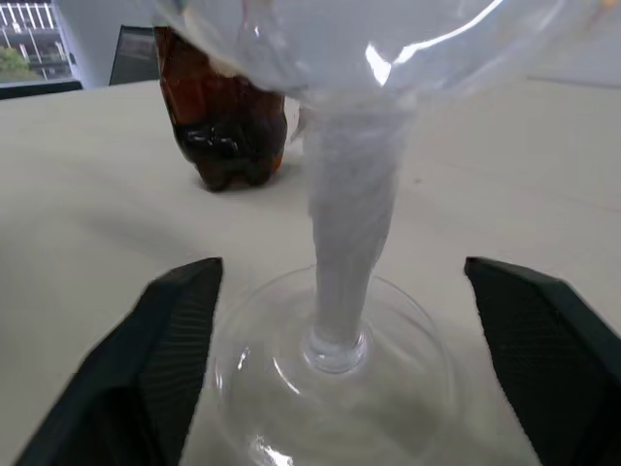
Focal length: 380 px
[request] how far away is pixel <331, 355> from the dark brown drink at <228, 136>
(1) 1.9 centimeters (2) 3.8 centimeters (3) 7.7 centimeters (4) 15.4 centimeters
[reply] 4
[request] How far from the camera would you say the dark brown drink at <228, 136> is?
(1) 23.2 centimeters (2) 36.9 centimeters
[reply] 1
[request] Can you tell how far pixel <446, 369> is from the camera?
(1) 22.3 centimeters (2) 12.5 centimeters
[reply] 2
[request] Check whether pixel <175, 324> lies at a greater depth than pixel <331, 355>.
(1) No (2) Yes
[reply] 1
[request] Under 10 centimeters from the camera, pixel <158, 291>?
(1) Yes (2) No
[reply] 1
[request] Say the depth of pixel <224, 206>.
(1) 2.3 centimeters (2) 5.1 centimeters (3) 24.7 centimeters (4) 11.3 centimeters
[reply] 3
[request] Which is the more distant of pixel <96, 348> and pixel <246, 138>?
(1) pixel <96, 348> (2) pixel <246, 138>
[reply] 2
